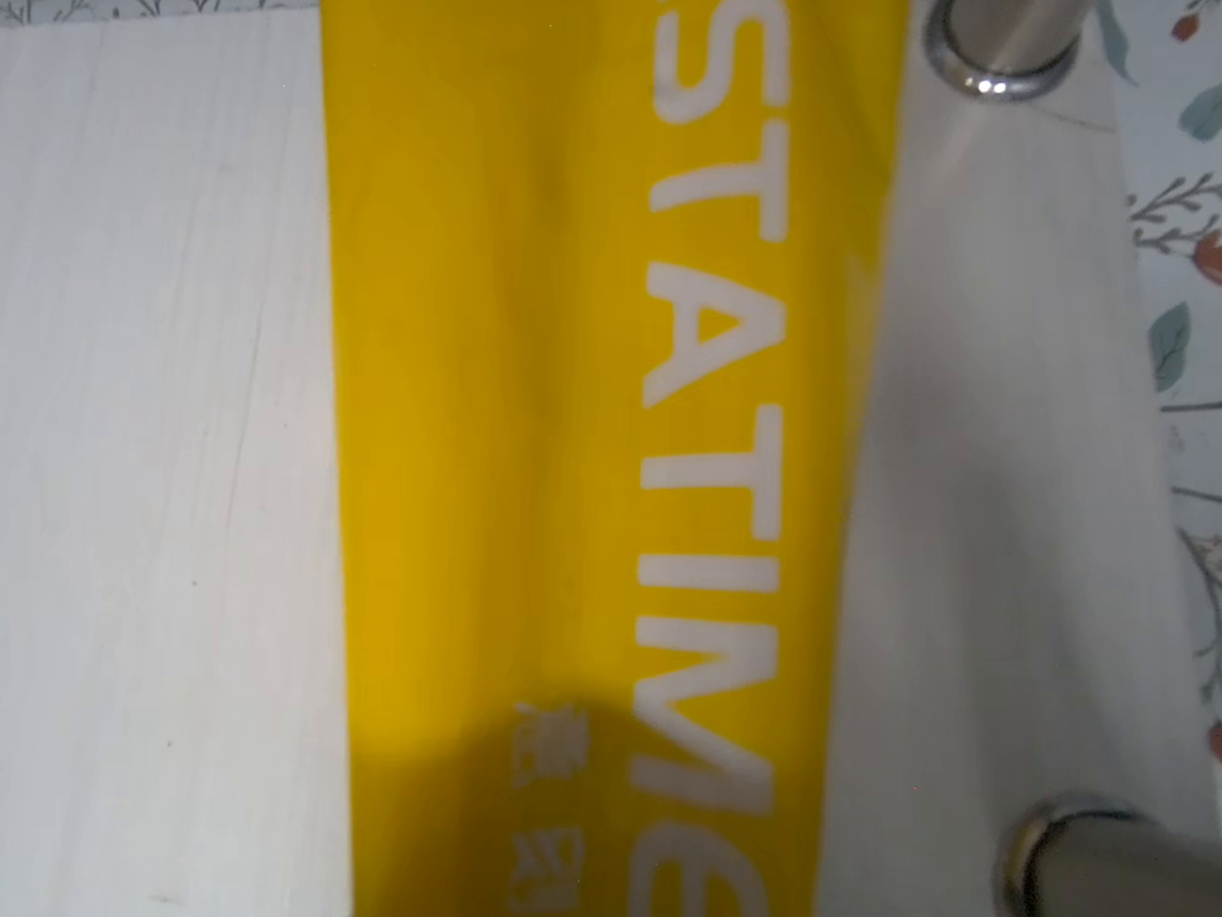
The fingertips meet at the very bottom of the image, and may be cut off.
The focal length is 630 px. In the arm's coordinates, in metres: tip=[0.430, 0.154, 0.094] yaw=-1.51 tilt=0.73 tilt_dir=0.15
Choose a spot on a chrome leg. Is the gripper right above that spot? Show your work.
Chrome leg: pixel (1173, 913)
Spot straight below the gripper: (594, 876)
Error right in the picture ≈ 0.075 m
Error up in the picture ≈ 0.003 m
Picture right, in the arm's axes = (cos(yaw), sin(yaw)) = (cos(-1.51), sin(-1.51)) = (0.061, -0.998)
Picture up, in the arm's axes = (-sin(yaw), cos(yaw)) = (0.998, 0.061)
Move = error right * picture right + error up * picture up = 0.075 * (0.061, -0.998) + 0.003 * (0.998, 0.061) = (0.008, -0.075) m
New position = tip + move = (0.430, 0.154) + (0.008, -0.075) = (0.438, 0.079) m
Length of the move = sqrt(0.008^2 + (-0.075)^2) = 0.075 m
Lined up (within 0.02 m)? 0.075 >= 0.02, so no
